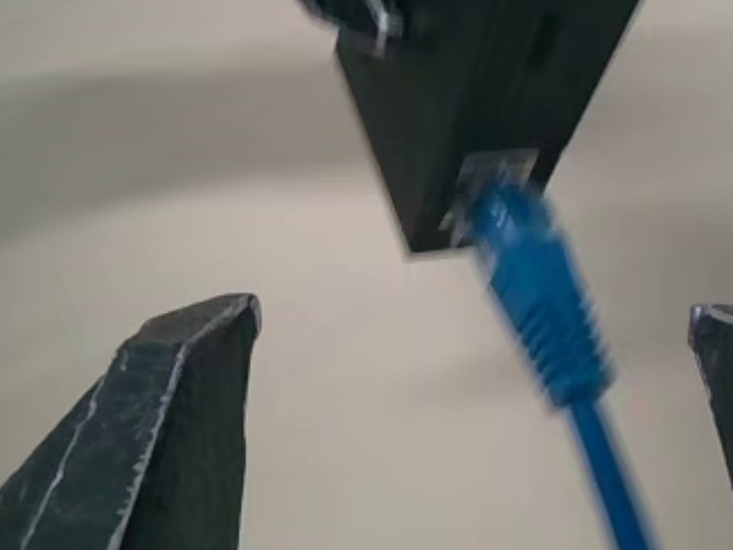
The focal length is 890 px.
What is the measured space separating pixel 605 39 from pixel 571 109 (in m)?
0.011

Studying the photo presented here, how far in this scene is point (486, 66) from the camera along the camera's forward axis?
104 millimetres

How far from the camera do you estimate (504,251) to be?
11.1 centimetres

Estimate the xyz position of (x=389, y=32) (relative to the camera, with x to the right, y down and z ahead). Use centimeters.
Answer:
(0.3, -3.2, 11.6)

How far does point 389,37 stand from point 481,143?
19mm

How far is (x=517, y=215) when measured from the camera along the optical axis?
11.3 centimetres

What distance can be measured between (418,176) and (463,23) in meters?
0.025

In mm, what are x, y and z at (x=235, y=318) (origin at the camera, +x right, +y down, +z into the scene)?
(-15, 5, 104)

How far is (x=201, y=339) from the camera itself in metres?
0.083

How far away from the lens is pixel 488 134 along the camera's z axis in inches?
4.45

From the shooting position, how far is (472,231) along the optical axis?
12.6 cm

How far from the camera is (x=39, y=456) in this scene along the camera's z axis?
69 millimetres

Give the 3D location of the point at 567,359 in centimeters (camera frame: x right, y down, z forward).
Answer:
(2.1, 0.9, 9.4)

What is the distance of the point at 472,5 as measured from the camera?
0.335 feet

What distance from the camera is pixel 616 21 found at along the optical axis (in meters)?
0.103
